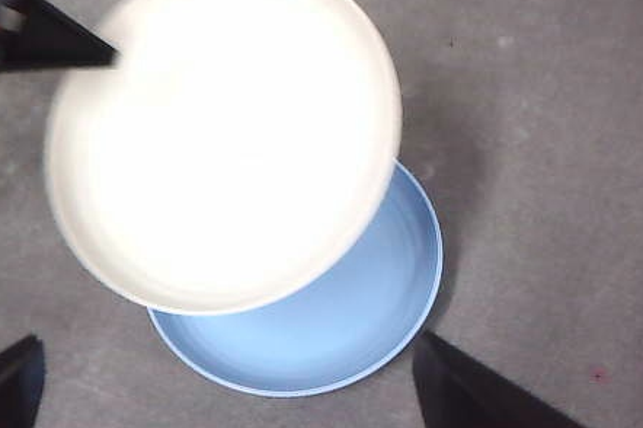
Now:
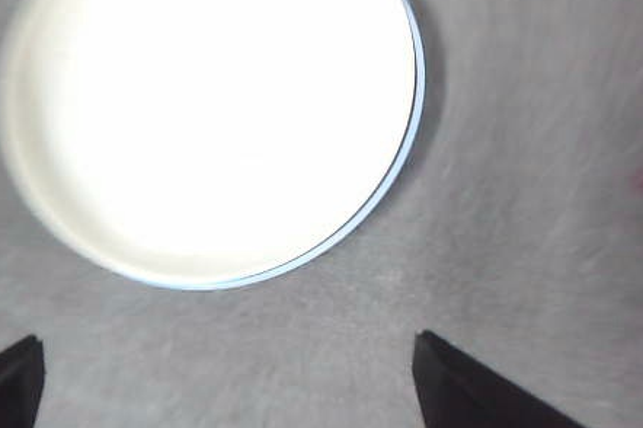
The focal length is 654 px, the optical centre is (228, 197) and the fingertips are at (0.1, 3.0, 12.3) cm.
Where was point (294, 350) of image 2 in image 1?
out of view
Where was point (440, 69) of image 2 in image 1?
[454, 262]
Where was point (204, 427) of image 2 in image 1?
out of view
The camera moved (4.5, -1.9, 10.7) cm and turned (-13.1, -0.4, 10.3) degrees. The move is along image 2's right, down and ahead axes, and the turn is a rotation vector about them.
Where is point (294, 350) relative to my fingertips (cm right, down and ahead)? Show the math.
Match in image 1: out of view, so can't triangulate
Depth ≈ 30.1 cm
Right of the camera = (x - centre x) · depth / focal length = (294 - 228) · 30.1 / 654 = 3.0 cm
Down from the camera = (y - centre y) · depth / focal length = (350 - 197) · 30.1 / 654 = 7.0 cm
From the fingertips = (right, down, depth) - fingertips = (3.0, 7.0, 30.1) - (0.1, 3.0, 12.3) = (2.9, 4.0, 17.8) cm
Between the fingers? no
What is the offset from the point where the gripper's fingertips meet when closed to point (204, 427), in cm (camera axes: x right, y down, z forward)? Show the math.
Match in image 1: out of view, so can't triangulate
Depth ≈ 30.1 cm
Right of the camera = (x - centre x) · depth / focal length = (204 - 228) · 30.1 / 654 = -1.1 cm
Down from the camera = (y - centre y) · depth / focal length = (427 - 197) · 30.1 / 654 = 10.6 cm
From the fingertips = (right, down, depth) - fingertips = (-1.1, 10.6, 30.1) - (0.1, 3.0, 12.3) = (-1.2, 7.6, 17.8) cm
Between the fingers? no
